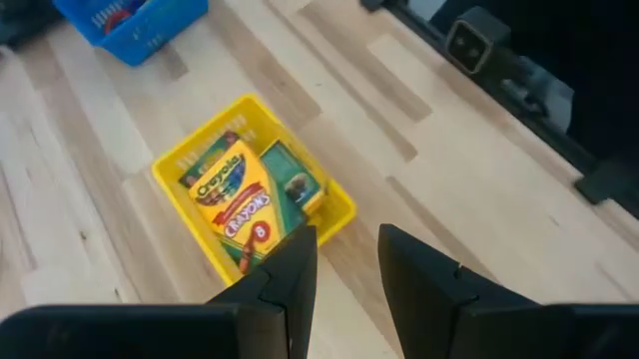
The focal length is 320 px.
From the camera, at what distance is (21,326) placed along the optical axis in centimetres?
3.5

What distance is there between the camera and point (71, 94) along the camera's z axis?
40.4cm

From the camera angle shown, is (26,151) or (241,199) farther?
(26,151)

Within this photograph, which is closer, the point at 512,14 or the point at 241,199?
the point at 241,199

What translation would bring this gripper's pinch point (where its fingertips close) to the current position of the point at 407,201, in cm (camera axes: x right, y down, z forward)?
(7.1, -0.1, 19.6)

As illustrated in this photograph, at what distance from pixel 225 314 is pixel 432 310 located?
49 mm

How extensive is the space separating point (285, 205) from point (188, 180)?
10.1cm

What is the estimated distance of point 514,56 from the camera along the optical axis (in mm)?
298

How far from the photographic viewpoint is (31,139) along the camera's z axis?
0.387 meters

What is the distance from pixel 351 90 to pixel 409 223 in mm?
158

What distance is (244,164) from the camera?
0.950 ft

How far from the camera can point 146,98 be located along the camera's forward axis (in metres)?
0.387

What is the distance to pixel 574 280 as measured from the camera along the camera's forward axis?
26.6 centimetres

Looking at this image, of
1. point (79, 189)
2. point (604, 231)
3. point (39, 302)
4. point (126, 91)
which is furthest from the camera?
point (126, 91)

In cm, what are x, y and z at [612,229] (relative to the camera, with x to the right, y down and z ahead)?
(25.1, 4.1, 27.6)

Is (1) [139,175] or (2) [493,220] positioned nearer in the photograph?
(2) [493,220]

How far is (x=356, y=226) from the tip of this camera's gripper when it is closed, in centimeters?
19.6

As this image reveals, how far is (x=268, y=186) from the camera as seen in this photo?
27.9 cm

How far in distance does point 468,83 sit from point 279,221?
24.7cm

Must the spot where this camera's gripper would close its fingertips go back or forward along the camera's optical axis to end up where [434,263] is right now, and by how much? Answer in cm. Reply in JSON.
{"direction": "back", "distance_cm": 3.4}

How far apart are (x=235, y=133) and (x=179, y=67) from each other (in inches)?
6.60

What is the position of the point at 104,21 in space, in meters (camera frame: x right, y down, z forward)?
(-0.284, -0.211, 0.418)

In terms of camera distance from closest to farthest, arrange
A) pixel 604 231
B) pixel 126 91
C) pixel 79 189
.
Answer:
pixel 604 231 → pixel 79 189 → pixel 126 91

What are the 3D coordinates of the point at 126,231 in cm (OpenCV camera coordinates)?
(-20.1, 5.1, 33.0)

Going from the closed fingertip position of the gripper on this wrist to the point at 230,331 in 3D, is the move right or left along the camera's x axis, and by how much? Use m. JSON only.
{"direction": "left", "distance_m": 0.020}

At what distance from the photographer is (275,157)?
294 millimetres

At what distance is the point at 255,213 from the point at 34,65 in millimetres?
407
